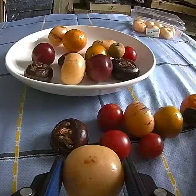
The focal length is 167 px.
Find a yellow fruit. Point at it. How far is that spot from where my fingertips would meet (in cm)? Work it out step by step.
Where the fingertips would meet: at (93, 161), depth ~ 13.1 cm
Yellow fruit: at (92, 175), depth ~ 9.7 cm
Ahead = object depth - fingertip depth = 9.7 - 13.1 = -3.4 cm
Right of the fingertips ~ -0.1 cm
Down from the fingertips ~ 0.0 cm
Straight-line distance = sqrt(ahead**2 + right**2 + down**2) = sqrt((-3.4)**2 + (-0.1)**2 + 0.0**2) = 3.4 cm
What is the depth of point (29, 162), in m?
0.158
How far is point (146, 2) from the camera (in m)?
1.072
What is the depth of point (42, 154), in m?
0.165
